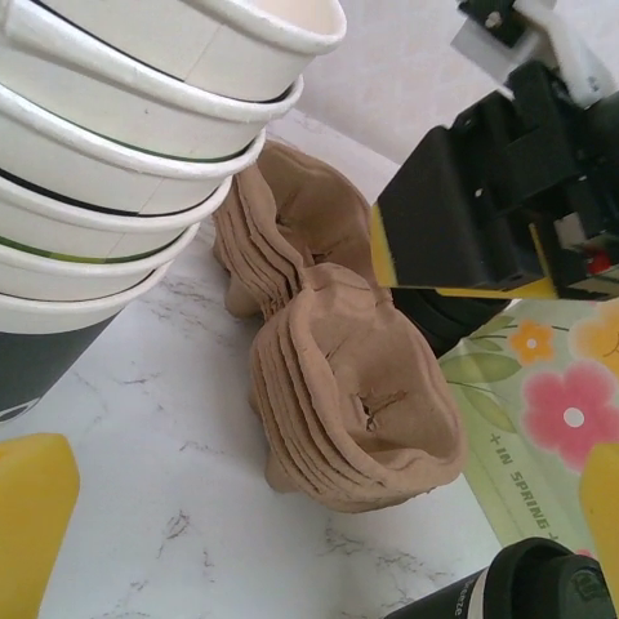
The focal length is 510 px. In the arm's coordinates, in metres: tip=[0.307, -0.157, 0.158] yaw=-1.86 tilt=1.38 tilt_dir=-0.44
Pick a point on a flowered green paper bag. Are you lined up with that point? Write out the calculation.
Flowered green paper bag: pixel (584, 388)
Going straight down, the gripper lands: below the image
Offset right in the image ≈ 0.221 m
Offset up in the image ≈ 0.142 m
Image right, in the arm's axes = (cos(yaw), sin(yaw)) = (cos(-1.86), sin(-1.86)) = (-0.285, -0.958)
Image up, in the arm's axes = (-sin(yaw), cos(yaw)) = (0.958, -0.285)
Move = offset right · image right + offset up · image up = 0.221 · (-0.285, -0.958) + 0.142 · (0.958, -0.285) = (0.073, -0.252) m
Goal = tip + move = (0.307, -0.157) + (0.073, -0.252) = (0.380, -0.409) m
Length of the move = √(0.073² + (-0.252)²) = 0.262 m
Lined up (within 0.02 m)? 0.262 ≥ 0.02, so no
